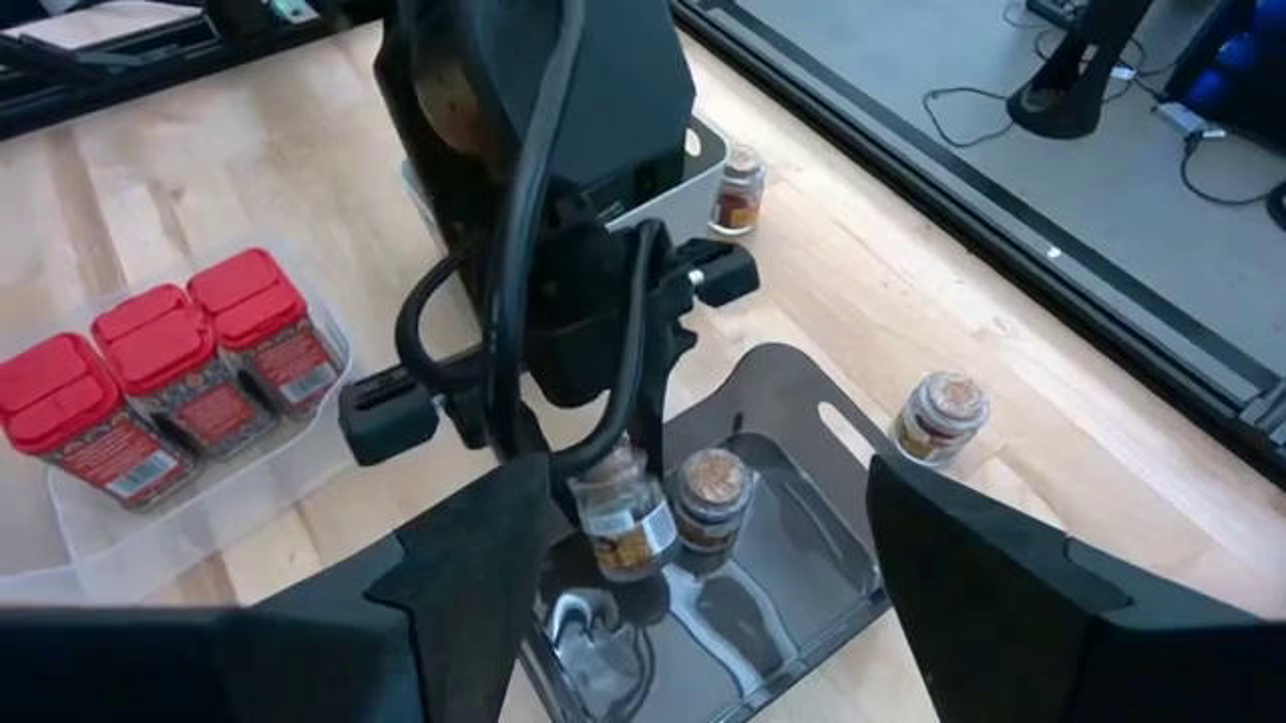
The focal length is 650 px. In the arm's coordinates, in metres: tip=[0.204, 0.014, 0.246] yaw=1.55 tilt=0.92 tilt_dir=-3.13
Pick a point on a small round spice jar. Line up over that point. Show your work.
Small round spice jar: pixel (716, 478)
Where the gripper would land: (690, 677)
Gap right in the image ≈ 0.014 m
Gap up in the image ≈ 0.084 m
Image right, in the arm's axes = (cos(yaw), sin(yaw)) = (cos(1.55), sin(1.55)) = (0.021, 1.000)
Image up, in the arm's axes = (-sin(yaw), cos(yaw)) = (-1.000, 0.021)
Move = gap right × image right + gap up × image up = 0.014 × (0.021, 1.000) + 0.084 × (-1.000, 0.021) = (-0.084, 0.016) m
New position = tip + move = (0.204, 0.014) + (-0.084, 0.016) = (0.120, 0.030) m
Length of the move = √((-0.084)² + 0.016²) = 0.086 m
Lined up already (within 0.02 m)? 0.086 ≥ 0.02, so no
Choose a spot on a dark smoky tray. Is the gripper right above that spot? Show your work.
Dark smoky tray: pixel (676, 649)
Where the gripper would land: (690, 677)
Gap right in the image ≈ -0.007 m
Gap up in the image ≈ 0.014 m
Image right, in the arm's axes = (cos(yaw), sin(yaw)) = (cos(1.55), sin(1.55)) = (0.021, 1.000)
Image up, in the arm's axes = (-sin(yaw), cos(yaw)) = (-1.000, 0.021)
Move = gap right × image right + gap up × image up = -0.007 × (0.021, 1.000) + 0.014 × (-1.000, 0.021) = (-0.014, -0.007) m
New position = tip + move = (0.204, 0.014) + (-0.014, -0.007) = (0.190, 0.007) m
Length of the move = √((-0.014)² + (-0.007)²) = 0.016 m
Lined up (within 0.02 m)? 0.016 < 0.02, so yes
